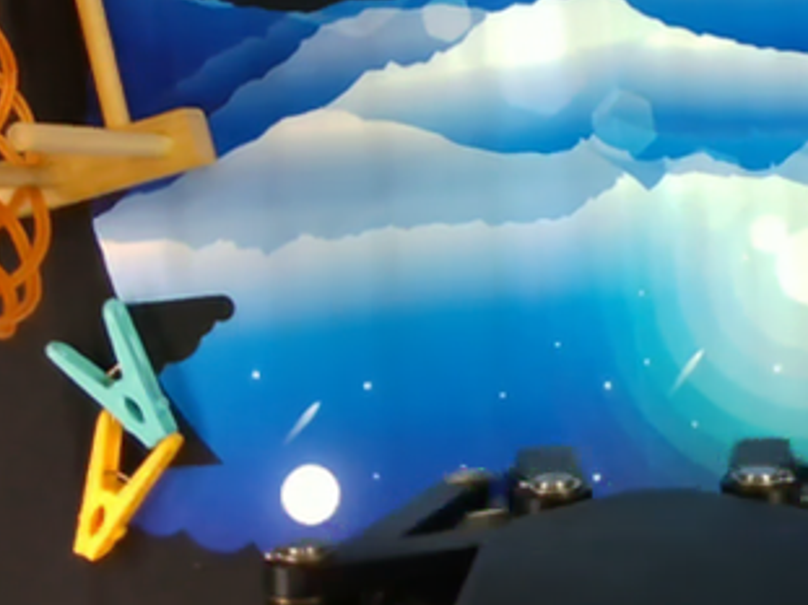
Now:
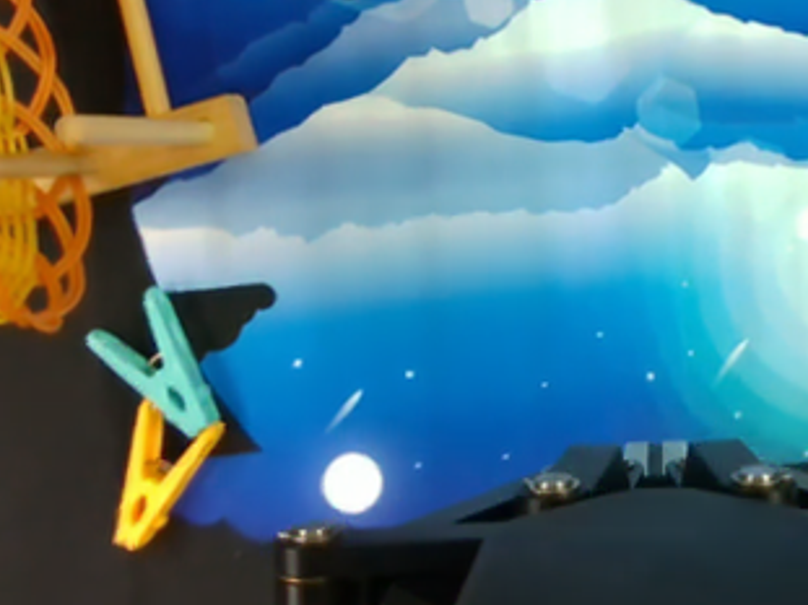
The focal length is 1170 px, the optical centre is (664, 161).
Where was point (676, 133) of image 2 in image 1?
[631, 144]
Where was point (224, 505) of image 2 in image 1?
[183, 516]
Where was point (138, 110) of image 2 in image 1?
[98, 122]
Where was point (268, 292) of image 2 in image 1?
[227, 303]
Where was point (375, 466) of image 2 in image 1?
[332, 476]
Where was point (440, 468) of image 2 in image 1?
[396, 478]
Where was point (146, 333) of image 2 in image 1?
[105, 345]
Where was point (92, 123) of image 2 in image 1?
[47, 131]
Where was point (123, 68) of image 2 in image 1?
[85, 84]
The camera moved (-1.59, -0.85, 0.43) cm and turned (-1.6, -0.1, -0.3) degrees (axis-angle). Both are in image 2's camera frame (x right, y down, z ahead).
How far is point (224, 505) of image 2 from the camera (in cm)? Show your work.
Same point in image 1: (183, 516)
Lens distortion: small
With the camera's turn undone = (183, 516) rotated by (1.6, 0.1, 0.3) degrees = (187, 478)
Parallax in x = 187 - 224 = -37 px
Pixels from centre = 187 - 664 = -477 px
Depth = (focal length * move right - pixels from centre * move ahead) / parallax = (1170 * (-1.59) - (-477) * 0.43) / (-37) = (-1860.3 - (-205.11)) / (-37) = -1655.19 / (-37) = 44.7 cm
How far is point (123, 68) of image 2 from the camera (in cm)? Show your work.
Same point in image 1: (85, 84)
Lens distortion: small
With the camera's turn undone = (85, 84) rotated by (1.6, 0.1, 0.3) degrees = (87, 48)
Parallax in x = 87 - 123 = -36 px
Pixels from centre = 87 - 664 = -577 px
Depth = (focal length * move right - pixels from centre * move ahead) / parallax = (1170 * (-1.59) - (-577) * 0.43) / (-36) = (-1860.3 - (-248.11)) / (-36) = -1612.19 / (-36) = 44.8 cm
